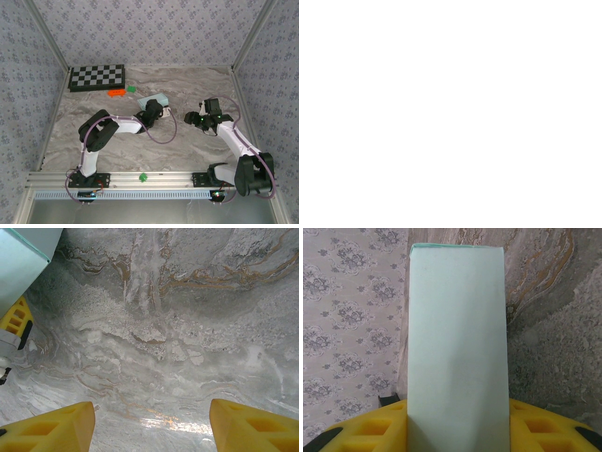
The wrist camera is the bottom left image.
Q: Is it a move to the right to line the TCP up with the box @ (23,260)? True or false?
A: False
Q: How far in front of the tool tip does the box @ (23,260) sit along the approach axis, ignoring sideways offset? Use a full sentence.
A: The gripper's remaining advance to be level with the box @ (23,260) is 11 cm.
